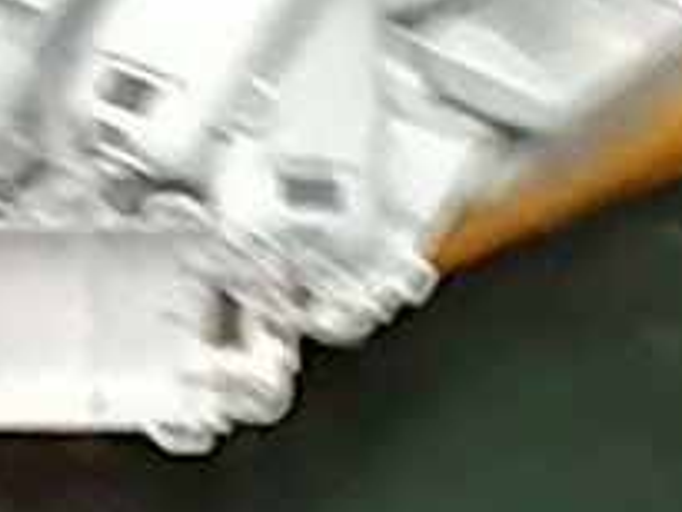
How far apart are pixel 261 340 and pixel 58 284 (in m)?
0.05

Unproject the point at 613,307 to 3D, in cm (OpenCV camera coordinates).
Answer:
(6.9, 1.3, 49.7)

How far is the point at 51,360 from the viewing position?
420mm

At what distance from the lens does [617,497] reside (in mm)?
472

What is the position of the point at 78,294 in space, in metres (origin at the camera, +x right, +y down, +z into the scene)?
(-0.058, 0.008, 0.414)

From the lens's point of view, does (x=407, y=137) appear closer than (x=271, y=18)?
No

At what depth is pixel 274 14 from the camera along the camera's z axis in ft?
1.39

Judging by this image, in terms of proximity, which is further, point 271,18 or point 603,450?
point 603,450

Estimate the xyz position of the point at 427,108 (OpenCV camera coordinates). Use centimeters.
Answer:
(2.1, -3.7, 48.0)

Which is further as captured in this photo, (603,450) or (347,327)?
(603,450)

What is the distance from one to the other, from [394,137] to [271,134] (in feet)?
0.17

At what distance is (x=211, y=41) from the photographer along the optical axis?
42.0cm

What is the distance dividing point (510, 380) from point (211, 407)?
97 millimetres

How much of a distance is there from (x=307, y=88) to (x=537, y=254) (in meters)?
0.10

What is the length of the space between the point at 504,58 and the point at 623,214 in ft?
0.21

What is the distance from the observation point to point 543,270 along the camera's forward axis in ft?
1.65

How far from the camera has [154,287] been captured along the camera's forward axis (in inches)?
16.49

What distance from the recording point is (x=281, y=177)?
42.4cm

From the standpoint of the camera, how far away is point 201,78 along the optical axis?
420 millimetres

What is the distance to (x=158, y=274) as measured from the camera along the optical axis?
418mm

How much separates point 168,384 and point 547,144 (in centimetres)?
10.9
